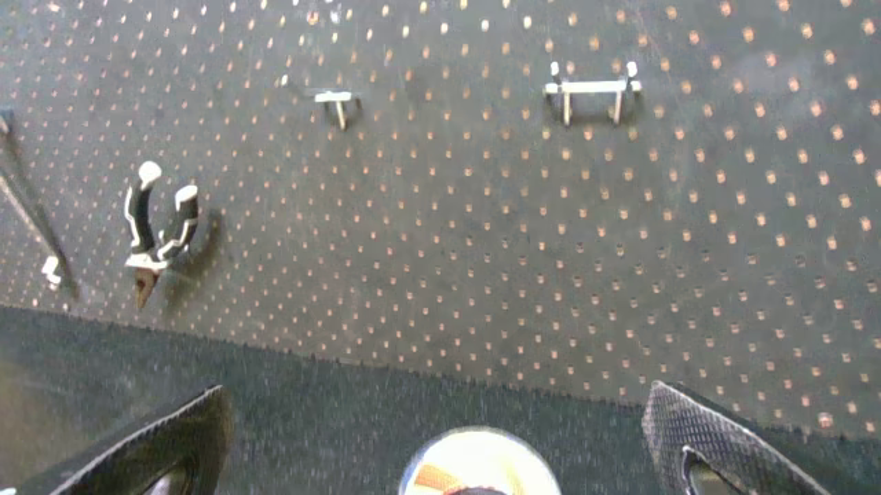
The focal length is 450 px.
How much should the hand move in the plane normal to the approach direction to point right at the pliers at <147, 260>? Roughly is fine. left: 26 cm, then down: 12 cm
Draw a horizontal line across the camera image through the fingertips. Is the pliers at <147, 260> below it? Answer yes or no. no
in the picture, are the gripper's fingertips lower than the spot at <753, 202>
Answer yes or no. yes
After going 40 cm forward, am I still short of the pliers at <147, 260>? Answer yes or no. no
